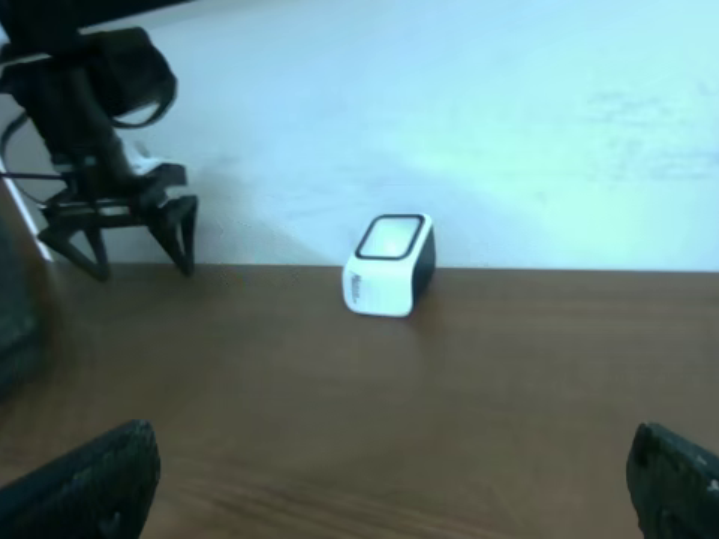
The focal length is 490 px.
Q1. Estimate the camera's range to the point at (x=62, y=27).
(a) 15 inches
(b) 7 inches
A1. (a)

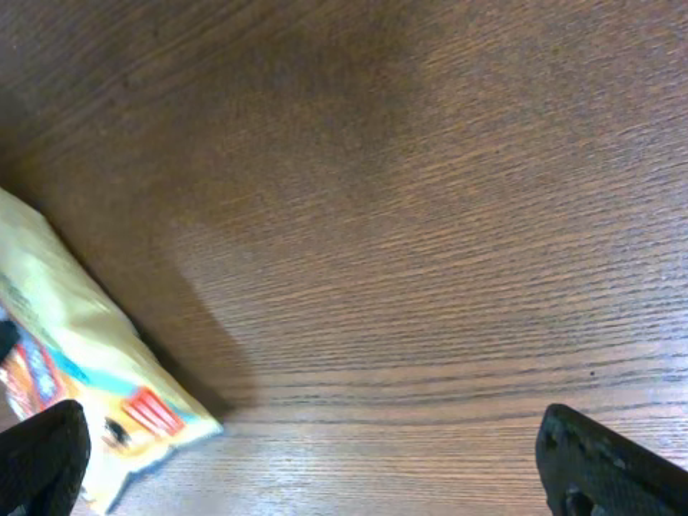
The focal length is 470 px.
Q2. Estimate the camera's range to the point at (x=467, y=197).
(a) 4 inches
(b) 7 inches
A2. (b)

